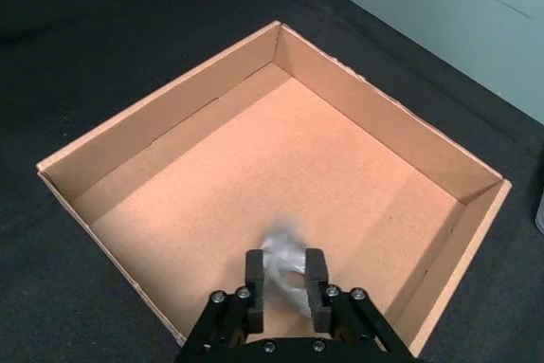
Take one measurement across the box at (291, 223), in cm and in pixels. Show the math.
Real size: about 20.1 cm
Endpoints: (127, 109), (434, 323)
Apparent size = sqrt((434 - 127)^2 + (323 - 109)^2) = 374 px
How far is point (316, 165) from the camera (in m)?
0.267
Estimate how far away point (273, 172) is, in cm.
25.8
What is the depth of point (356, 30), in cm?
36.7
